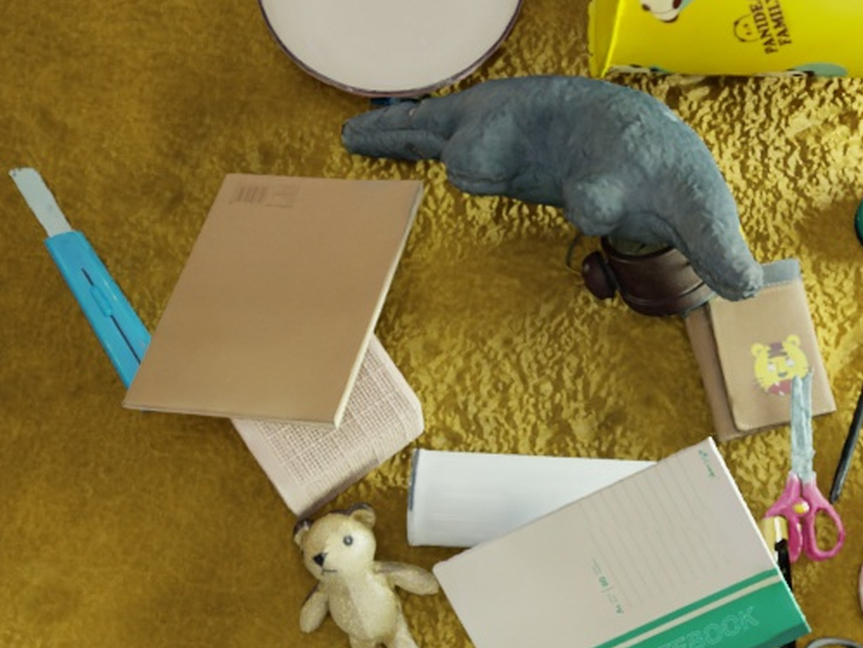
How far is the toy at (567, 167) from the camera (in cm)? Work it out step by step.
Opposite edges: (347, 119), (764, 284)
True size across the line of sight: about 29.8 cm
Apparent size = sqrt((764 - 347)^2 + (284 - 119)^2) = 448 px
Focal length: about 1590 px
Distance from the camera = focal length * true size / apparent size = 1590 * 29.8 / 448 = 105.8 cm
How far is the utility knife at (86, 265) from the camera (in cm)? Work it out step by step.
Opposite edges: (20, 167), (139, 369)
True size across the line of sight: about 16.5 cm
Apparent size = sqrt((139 - 20)^2 + (369 - 167)^2) = 234 px
Distance from the camera = focal length * true size / apparent size = 1590 * 16.5 / 234 = 112.1 cm
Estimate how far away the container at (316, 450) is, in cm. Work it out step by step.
Opposite edges: (263, 472), (404, 377)
True size across the line of sight: about 11.5 cm
Apparent size = sqrt((404 - 263)^2 + (472 - 377)^2) = 170 px
Distance from the camera = focal length * true size / apparent size = 1590 * 11.5 / 170 = 107.6 cm
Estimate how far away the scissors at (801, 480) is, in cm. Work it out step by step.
Opposite edges: (791, 380), (831, 557)
True size across the line of sight: about 12.6 cm
Apparent size = sqrt((831 - 791)^2 + (557 - 380)^2) = 181 px
Distance from the camera = focal length * true size / apparent size = 1590 * 12.6 / 181 = 110.7 cm
